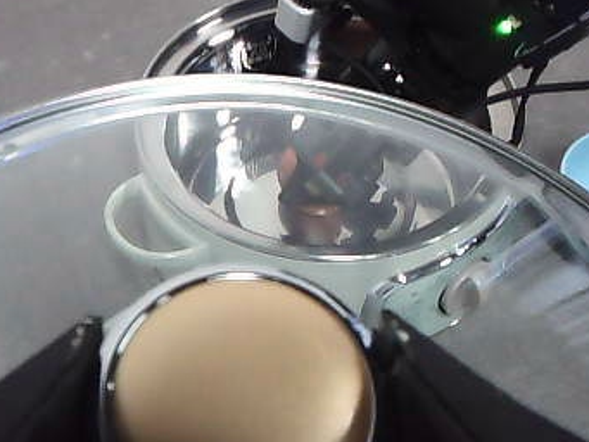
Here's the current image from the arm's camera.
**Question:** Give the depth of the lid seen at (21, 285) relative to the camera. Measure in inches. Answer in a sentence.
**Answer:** The range from the camera to the lid seen at (21, 285) is 7.6 in.

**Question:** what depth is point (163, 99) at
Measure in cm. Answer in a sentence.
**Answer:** The z-distance from the camera to point (163, 99) is 20.7 cm.

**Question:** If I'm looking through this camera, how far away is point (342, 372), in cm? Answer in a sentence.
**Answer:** Along the camera's viewing axis, point (342, 372) is 10.9 cm out.

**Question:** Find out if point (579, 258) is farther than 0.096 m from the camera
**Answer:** Yes

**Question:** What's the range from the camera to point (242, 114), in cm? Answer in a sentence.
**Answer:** Point (242, 114) is at a depth of 21.0 cm.

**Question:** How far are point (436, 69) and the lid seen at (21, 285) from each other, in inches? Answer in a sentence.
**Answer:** Point (436, 69) and the lid seen at (21, 285) are 10.6 in apart.

